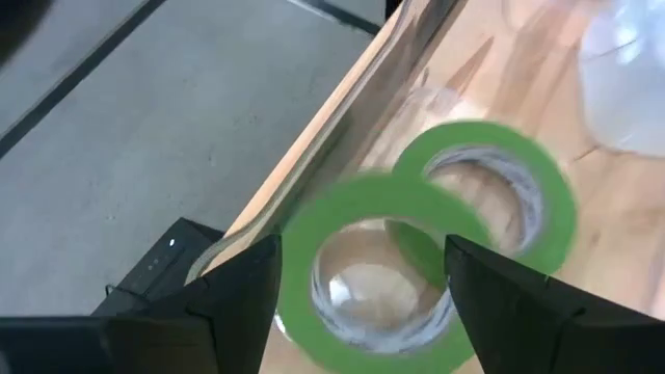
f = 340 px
Q: what sideways move puts the gripper in line with the green open-centred tape roll at (x=377, y=195)? [centimeters]
A: Right: 1.5 centimeters
Q: How far must I push the gripper forward so the fingertips line up with the green open-centred tape roll at (x=377, y=195)? [centimeters]
A: 9.0 centimeters
